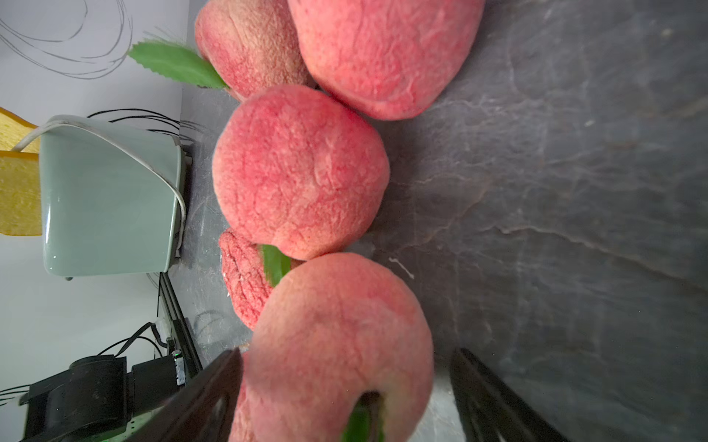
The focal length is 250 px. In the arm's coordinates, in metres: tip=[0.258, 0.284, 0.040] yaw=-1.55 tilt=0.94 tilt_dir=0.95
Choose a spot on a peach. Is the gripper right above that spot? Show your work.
Peach: pixel (343, 341)
Where the gripper would land: (348, 360)
Error right in the picture ≈ 0.020 m (measured in the arm's xy plane; from this camera angle, the point appears left of the landing spot)
Error up in the picture ≈ 0.019 m
Picture right, in the arm's axes = (cos(yaw), sin(yaw)) = (cos(-1.55), sin(-1.55)) = (0.021, -1.000)
Picture up, in the arm's axes = (-sin(yaw), cos(yaw)) = (1.000, 0.021)
Move = error right × picture right + error up × picture up = 0.020 × (0.021, -1.000) + 0.019 × (1.000, 0.021) = (0.019, -0.020) m
Target = tip + move = (0.258, 0.284) + (0.019, -0.020) = (0.277, 0.264) m
Length of the move = √(0.019² + (-0.020)²) = 0.028 m
Lined up (within 0.02 m)? 0.028 ≥ 0.02, so no
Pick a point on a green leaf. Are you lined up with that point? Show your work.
Green leaf: pixel (168, 59)
Where the gripper would land: (348, 360)
Error right in the picture ≈ -0.094 m
Error up in the picture ≈ 0.135 m
Picture right, in the arm's axes = (cos(yaw), sin(yaw)) = (cos(-1.55), sin(-1.55)) = (0.021, -1.000)
Picture up, in the arm's axes = (-sin(yaw), cos(yaw)) = (1.000, 0.021)
Move = error right × picture right + error up × picture up = -0.094 × (0.021, -1.000) + 0.135 × (1.000, 0.021) = (0.133, 0.097) m
Target = tip + move = (0.258, 0.284) + (0.133, 0.097) = (0.391, 0.381) m
Length of the move = √(0.133² + 0.097²) = 0.165 m
Lined up (within 0.02 m)? 0.165 ≥ 0.02, so no
